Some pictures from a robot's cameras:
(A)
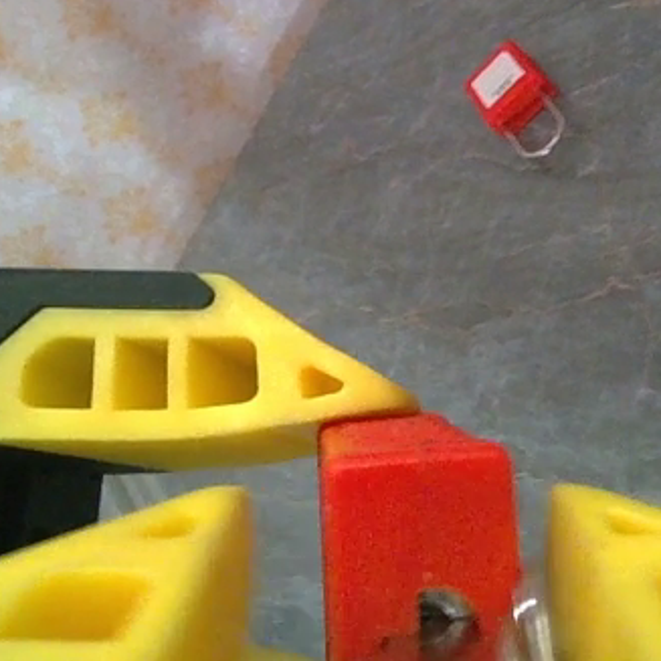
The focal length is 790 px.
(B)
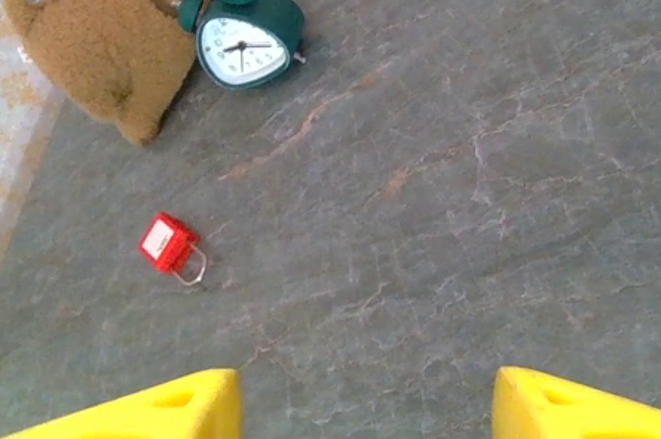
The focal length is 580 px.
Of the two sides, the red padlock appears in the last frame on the left.
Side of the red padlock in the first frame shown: right.
